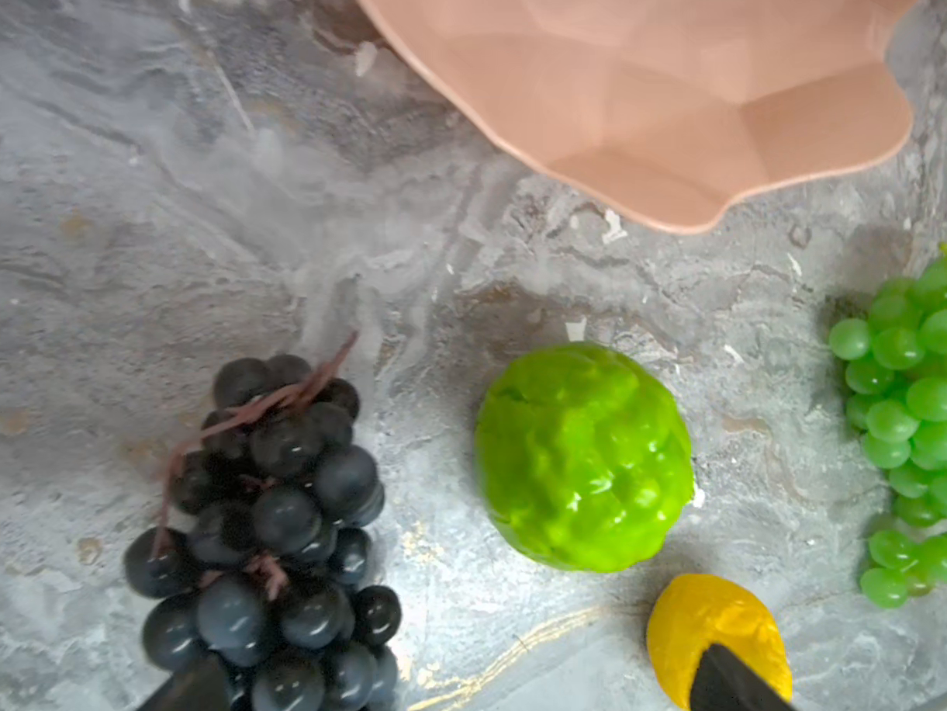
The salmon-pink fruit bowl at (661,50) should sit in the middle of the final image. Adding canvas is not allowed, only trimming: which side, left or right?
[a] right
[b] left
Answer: b
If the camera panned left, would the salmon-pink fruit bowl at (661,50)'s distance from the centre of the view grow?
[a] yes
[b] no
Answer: a
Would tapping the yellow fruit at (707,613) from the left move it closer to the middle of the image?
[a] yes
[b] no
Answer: b
